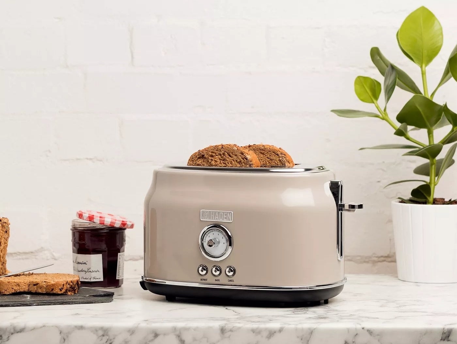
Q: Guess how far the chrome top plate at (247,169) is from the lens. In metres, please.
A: 1.21
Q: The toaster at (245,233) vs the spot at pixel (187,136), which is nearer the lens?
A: toaster at (245,233)
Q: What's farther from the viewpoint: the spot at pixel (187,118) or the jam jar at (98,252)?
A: spot at pixel (187,118)
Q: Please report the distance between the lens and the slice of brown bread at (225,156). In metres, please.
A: 1.26
